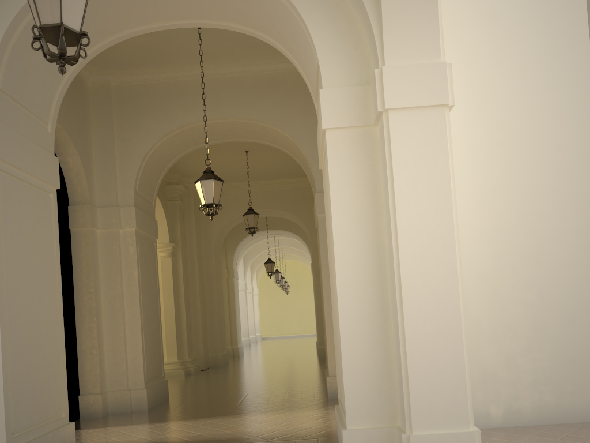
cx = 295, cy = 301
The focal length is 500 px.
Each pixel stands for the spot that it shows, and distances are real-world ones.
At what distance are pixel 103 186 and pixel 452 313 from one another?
25.1ft

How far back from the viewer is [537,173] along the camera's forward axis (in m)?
6.66

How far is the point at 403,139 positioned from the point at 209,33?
5492 mm

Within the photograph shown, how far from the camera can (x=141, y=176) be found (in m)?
10.2

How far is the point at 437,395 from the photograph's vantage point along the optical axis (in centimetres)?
484

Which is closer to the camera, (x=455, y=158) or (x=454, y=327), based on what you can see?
(x=454, y=327)

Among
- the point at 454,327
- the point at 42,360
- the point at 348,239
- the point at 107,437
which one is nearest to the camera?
the point at 454,327

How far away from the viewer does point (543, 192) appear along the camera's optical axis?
665cm

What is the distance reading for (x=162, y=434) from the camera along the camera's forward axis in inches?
298

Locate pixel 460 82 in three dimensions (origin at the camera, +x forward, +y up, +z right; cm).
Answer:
(672, 292, 221)

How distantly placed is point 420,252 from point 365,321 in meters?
0.92

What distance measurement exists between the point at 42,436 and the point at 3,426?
0.69 metres

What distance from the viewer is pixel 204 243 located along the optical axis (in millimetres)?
18458

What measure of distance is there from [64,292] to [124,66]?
443 centimetres

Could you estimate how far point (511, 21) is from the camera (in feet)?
22.0

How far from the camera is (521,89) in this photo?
6.69m

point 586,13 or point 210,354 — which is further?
point 210,354

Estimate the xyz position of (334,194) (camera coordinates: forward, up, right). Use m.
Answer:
(5.32, 1.14, 0.42)

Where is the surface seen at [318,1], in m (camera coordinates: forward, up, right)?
(5.38, 3.20, 0.25)

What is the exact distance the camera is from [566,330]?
659 centimetres

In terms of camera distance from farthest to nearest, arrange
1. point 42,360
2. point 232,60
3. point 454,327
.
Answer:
point 232,60
point 42,360
point 454,327

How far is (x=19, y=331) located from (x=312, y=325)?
39479 mm

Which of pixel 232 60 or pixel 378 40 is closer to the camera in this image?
pixel 378 40
